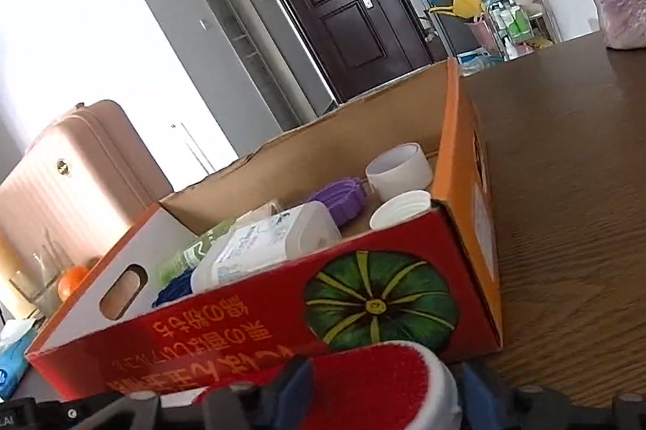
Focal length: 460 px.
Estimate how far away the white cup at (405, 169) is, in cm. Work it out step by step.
True span ≈ 4.3 cm
Endpoints: (370, 184), (427, 161)
Apparent span = √((427 − 370)² + (184 − 161)²) = 61 px
Depth = focal length × true span / apparent span = 460 × 4.3 / 61 = 32.4 cm
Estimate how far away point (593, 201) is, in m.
0.225
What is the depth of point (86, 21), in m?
2.264
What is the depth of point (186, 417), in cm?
9.0
